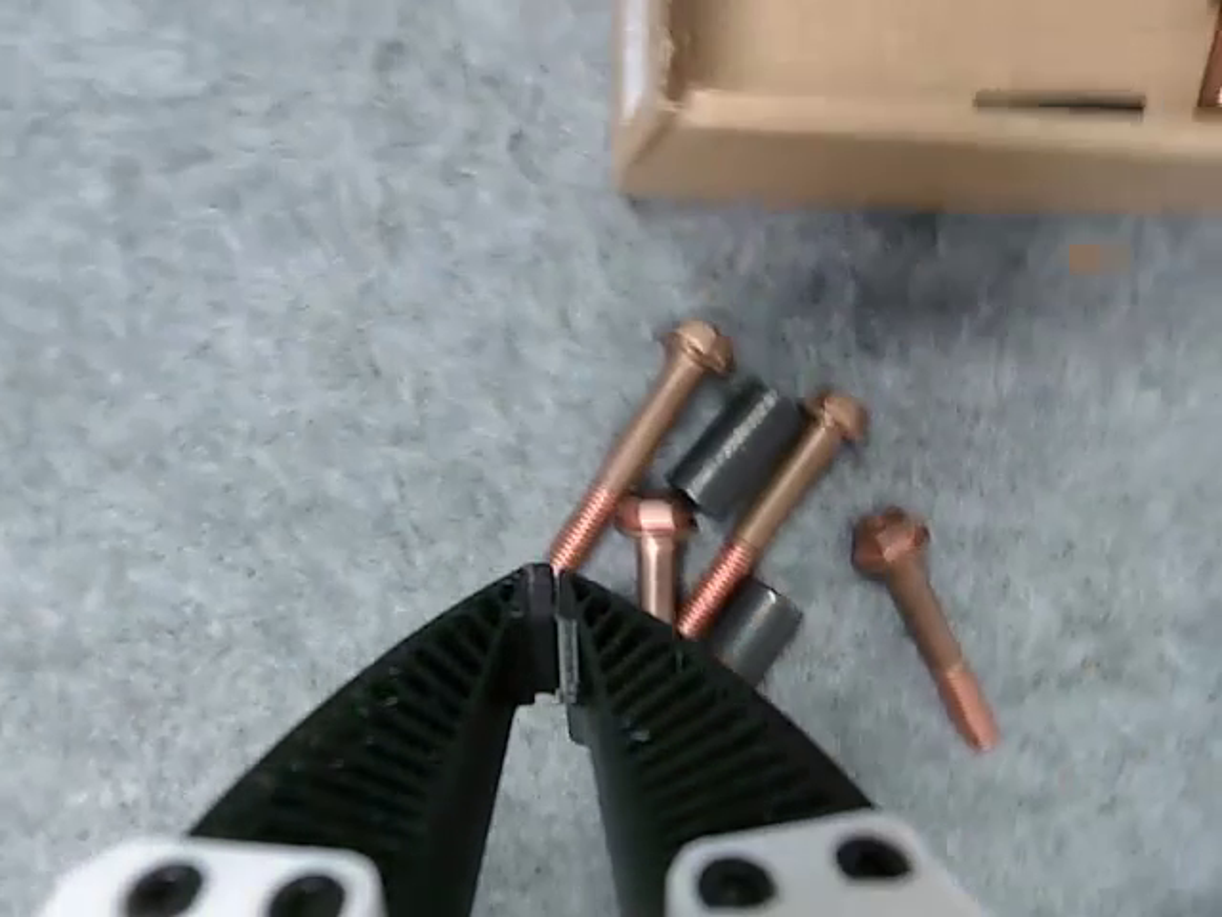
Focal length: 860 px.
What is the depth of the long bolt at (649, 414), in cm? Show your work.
Actual span: about 6.8 cm
Endpoints: (550, 546), (715, 328)
Apparent span = sqrt((715 - 550)^2 + (546 - 328)^2) = 273 px
Distance from the camera = focal length * actual span / apparent span = 860 * 6.8 / 273 = 21.4 cm
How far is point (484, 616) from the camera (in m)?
0.119
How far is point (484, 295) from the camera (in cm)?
20.9
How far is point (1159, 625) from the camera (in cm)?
24.0
